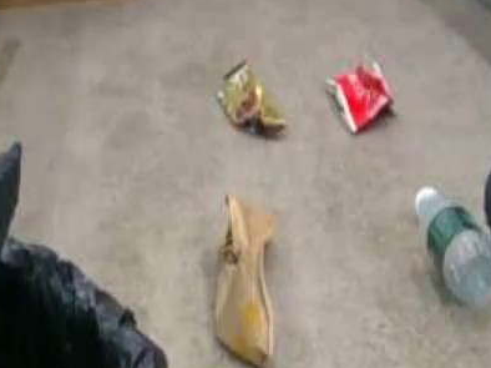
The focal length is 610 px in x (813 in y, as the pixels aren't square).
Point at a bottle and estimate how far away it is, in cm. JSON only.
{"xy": [461, 248], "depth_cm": 65.4}
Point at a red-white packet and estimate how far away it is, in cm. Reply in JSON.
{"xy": [362, 92], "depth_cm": 102.4}
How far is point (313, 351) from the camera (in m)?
0.651
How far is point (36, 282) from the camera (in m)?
0.294
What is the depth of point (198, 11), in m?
1.477
